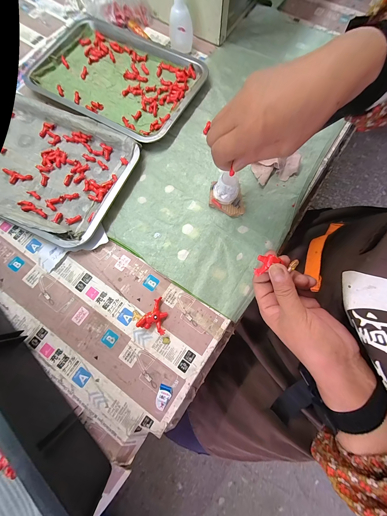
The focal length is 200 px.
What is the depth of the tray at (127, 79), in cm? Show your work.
Edge pixels: (48, 47), (185, 110)
True size ≈ 28.9 cm
Size in pixels = √((185 - 48)² + (110 - 47)²) = 151 px
Depth = focal length × true size / size in pixels = 200 × 28.9 / 151 = 38.3 cm
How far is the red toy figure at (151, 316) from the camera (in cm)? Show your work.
Edge pixels: (159, 297), (148, 329)
True size ≈ 4.8 cm
Size in pixels = √((159 - 148)² + (329 - 297)²) = 34 px
Depth = focal length × true size / size in pixels = 200 × 4.8 / 34 = 28.2 cm
